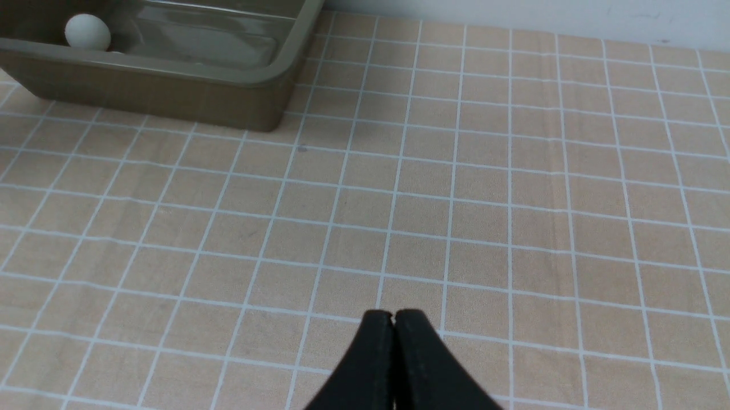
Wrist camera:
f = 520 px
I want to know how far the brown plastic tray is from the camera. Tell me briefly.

Somewhere near 20.7 inches.

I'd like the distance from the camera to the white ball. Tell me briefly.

Depth: 19.7 inches.

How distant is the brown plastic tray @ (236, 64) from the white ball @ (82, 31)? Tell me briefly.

The distance is about 5.7 inches.

